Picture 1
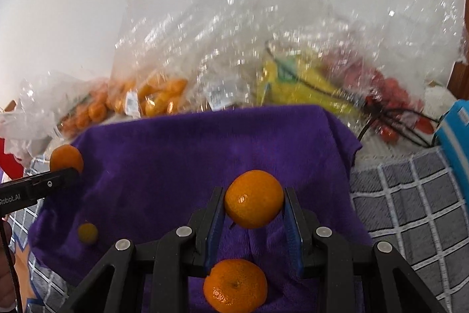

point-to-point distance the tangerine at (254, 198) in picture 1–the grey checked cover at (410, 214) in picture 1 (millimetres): 152
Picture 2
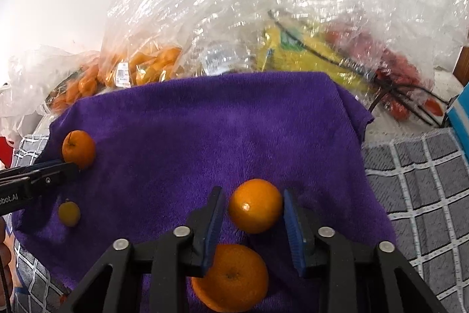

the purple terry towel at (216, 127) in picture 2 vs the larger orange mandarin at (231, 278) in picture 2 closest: larger orange mandarin
